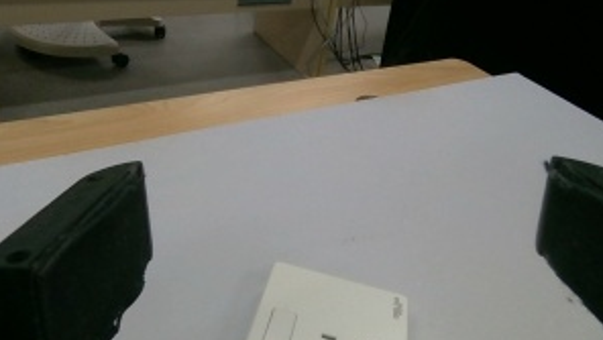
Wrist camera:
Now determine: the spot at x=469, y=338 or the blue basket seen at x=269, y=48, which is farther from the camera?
not in view

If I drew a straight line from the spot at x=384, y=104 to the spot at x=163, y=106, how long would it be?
24.9 centimeters

